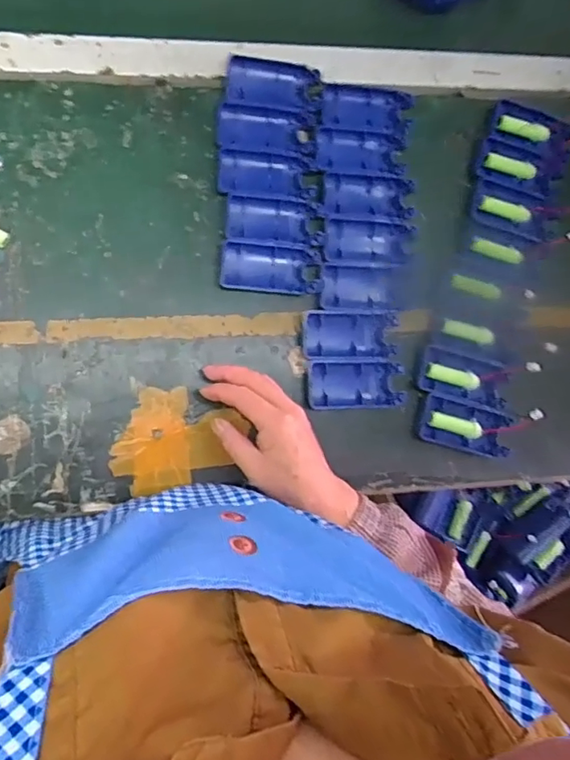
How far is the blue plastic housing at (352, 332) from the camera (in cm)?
52.5
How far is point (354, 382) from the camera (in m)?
0.513
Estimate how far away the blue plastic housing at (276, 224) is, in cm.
53.0
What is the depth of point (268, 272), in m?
0.514
